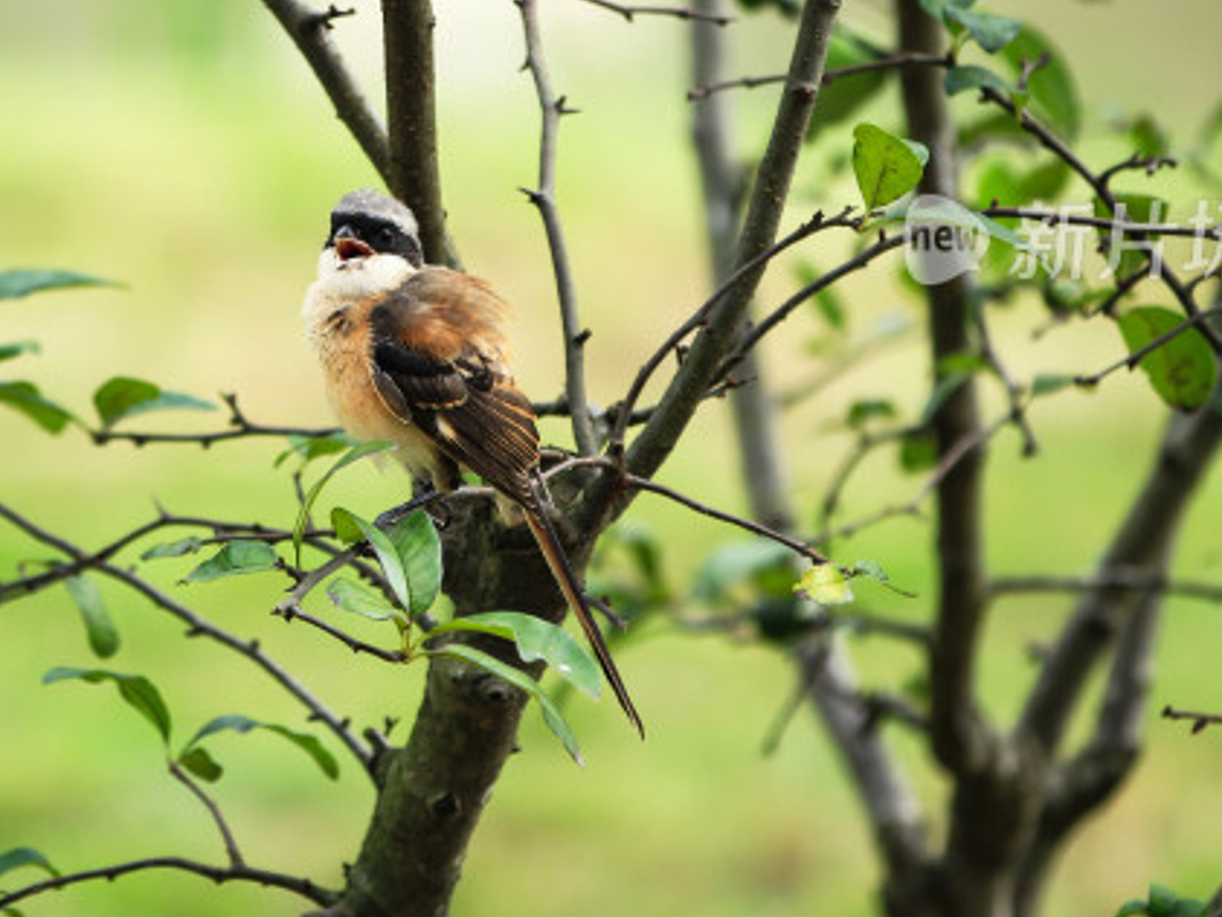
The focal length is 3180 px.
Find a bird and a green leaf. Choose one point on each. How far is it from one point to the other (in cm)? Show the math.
Bird: pixel (433, 375), depth ~ 121.0 cm
Green leaf: pixel (268, 729), depth ~ 117.1 cm
Gap in the image plane ~ 14.3 cm
Depth gap = 121.0 - 117.1 = 3.9 cm
Total distance = sqrt(gap in the image plane**2 + depth gap**2) = sqrt(14.3**2 + 3.9**2) = 14.8 cm
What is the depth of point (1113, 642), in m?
1.51
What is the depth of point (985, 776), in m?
1.46
